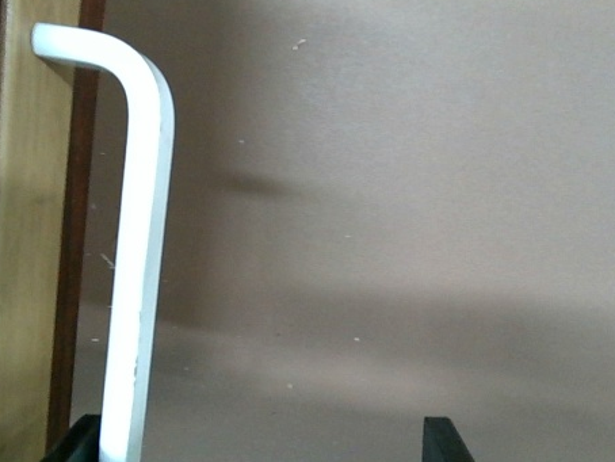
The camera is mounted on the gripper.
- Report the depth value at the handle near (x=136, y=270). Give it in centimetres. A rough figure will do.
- 12 centimetres
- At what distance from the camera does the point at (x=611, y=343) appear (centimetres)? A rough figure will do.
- 26 centimetres
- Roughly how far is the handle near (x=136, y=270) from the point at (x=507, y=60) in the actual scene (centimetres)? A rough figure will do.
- 20 centimetres
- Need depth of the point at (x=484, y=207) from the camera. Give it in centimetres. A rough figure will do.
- 26 centimetres
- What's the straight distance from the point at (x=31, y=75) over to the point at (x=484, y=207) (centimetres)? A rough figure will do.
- 20 centimetres
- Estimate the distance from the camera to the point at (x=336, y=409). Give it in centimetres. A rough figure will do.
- 28 centimetres
